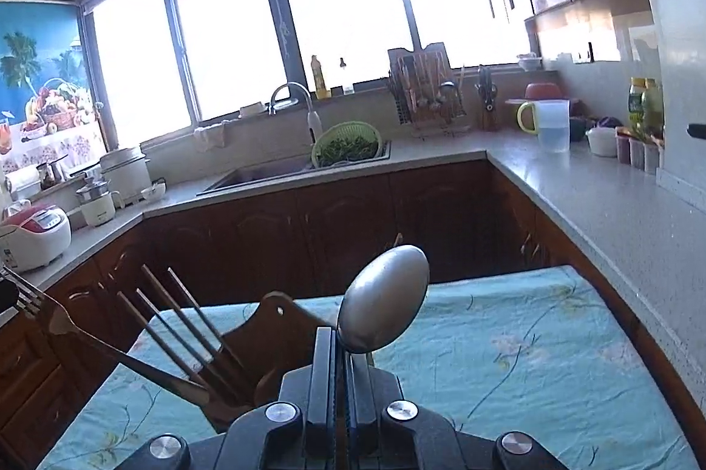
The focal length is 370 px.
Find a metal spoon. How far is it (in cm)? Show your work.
Position in the image: (384, 299)
Edge pixels: (347, 348), (421, 250)
Span in the image = sqrt((421 - 347)^2 + (348 - 250)^2) = 123 px
Physical span ≈ 3.7 cm
Depth = focal length * physical span / span in the image = 370 * 3.7 / 123 = 11.1 cm
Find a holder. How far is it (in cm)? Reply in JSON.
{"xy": [260, 359], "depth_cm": 31.8}
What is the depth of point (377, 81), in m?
1.704
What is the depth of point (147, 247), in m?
1.495
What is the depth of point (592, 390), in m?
0.308
